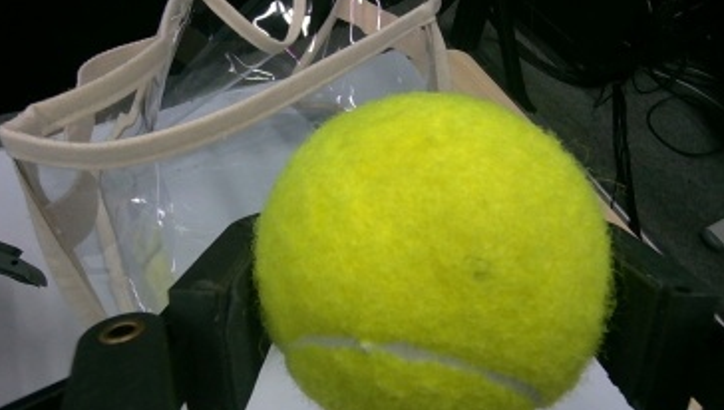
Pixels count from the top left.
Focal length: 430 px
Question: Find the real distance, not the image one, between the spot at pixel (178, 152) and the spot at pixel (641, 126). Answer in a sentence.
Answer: The spot at pixel (178, 152) and the spot at pixel (641, 126) sit about 1.63 metres from each other.

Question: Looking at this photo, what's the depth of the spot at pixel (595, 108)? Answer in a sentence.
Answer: From the lens, the spot at pixel (595, 108) is about 1.46 metres away.

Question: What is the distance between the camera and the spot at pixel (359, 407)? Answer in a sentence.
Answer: Seen from the camera, the spot at pixel (359, 407) lies at a depth of 0.06 metres.

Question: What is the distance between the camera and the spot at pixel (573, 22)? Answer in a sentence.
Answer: The distance between the camera and the spot at pixel (573, 22) comes out to 1.43 metres.

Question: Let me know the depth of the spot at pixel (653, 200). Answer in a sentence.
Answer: The distance between the camera and the spot at pixel (653, 200) comes out to 1.24 metres.

